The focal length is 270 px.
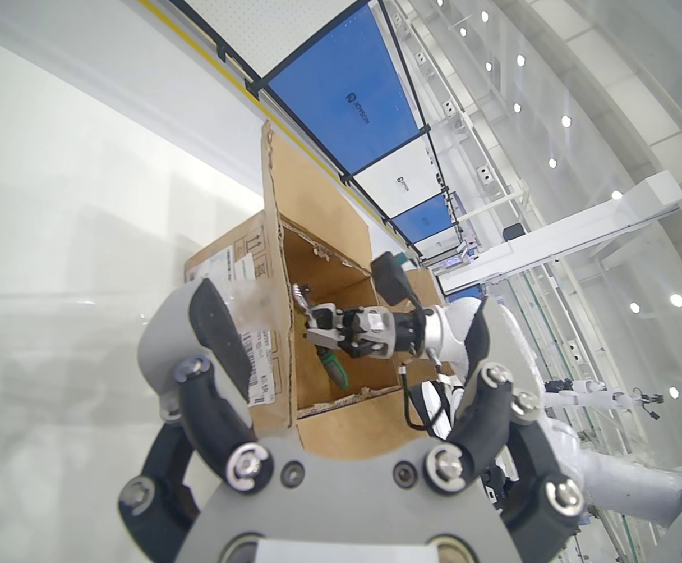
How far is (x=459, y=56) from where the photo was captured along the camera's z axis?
17.492 ft

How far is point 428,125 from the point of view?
276.9 centimetres

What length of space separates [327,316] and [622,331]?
6745mm

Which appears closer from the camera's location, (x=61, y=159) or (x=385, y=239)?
(x=61, y=159)

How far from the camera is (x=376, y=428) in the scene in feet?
1.067

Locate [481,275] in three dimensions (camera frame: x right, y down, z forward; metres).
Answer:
(2.497, -0.111, 4.666)

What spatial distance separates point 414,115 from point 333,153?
0.880 m

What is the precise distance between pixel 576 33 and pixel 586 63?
1.688 ft

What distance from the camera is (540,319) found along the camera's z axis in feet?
18.247

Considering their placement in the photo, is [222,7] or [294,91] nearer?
[222,7]

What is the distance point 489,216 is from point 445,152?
1653mm

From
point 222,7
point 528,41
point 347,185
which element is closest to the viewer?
point 222,7

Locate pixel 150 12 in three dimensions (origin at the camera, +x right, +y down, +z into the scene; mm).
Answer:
(-1094, -1529, 1425)

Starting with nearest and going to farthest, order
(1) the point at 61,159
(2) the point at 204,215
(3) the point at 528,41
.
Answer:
1. (1) the point at 61,159
2. (2) the point at 204,215
3. (3) the point at 528,41

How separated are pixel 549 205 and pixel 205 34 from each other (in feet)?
19.348

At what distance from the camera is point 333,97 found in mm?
2322

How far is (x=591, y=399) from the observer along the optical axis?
1580 millimetres

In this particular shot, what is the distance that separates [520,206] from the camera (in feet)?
17.836

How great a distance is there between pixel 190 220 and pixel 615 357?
6833mm

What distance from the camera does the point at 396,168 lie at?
126.68 inches

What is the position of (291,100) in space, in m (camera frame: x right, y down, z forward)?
(-0.424, -1.557, 2.287)

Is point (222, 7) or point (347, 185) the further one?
point (347, 185)

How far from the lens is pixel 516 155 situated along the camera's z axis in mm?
5328
